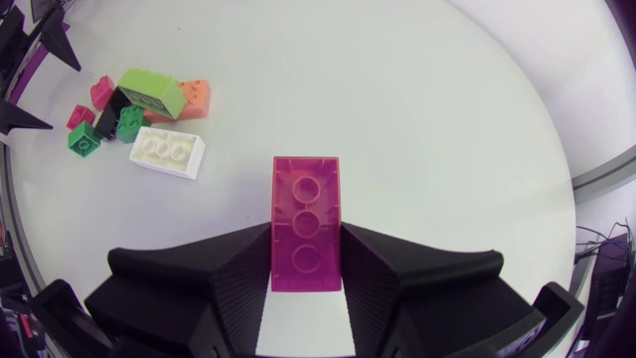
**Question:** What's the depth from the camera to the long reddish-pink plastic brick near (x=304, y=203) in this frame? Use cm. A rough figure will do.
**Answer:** It's 11 centimeters away.

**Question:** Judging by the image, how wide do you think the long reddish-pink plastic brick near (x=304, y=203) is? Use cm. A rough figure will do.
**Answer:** That'd be about 3 centimeters.

